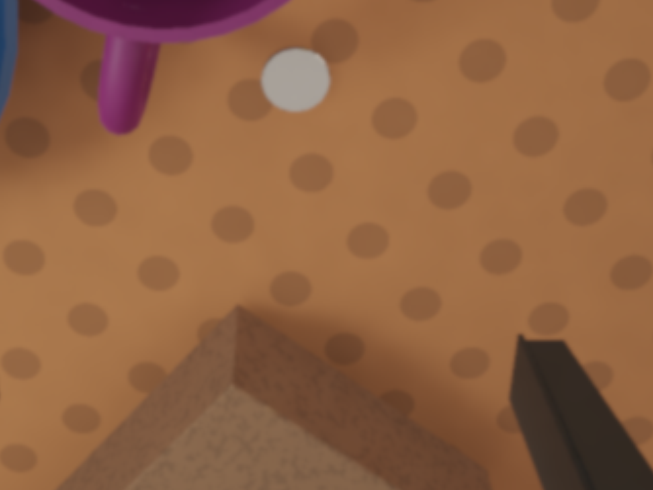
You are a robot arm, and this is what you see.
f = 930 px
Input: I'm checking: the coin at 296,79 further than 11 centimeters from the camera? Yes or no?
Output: yes
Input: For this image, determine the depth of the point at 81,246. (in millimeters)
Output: 306 millimeters
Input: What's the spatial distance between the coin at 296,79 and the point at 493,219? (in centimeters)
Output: 8.2 centimeters
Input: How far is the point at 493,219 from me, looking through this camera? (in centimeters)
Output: 30.8 centimeters
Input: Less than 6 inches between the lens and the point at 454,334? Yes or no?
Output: no
